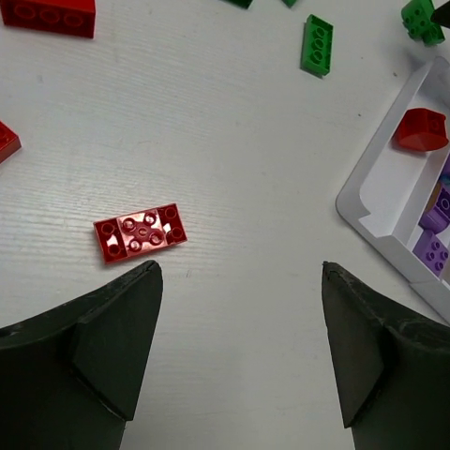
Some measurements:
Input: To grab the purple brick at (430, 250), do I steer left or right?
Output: Right, judging by the image.
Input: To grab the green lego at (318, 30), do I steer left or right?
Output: Right, judging by the image.
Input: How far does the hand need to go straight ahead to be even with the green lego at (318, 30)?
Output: That'd be 35.6 cm.
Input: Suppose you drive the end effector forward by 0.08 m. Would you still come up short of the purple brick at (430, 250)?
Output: yes
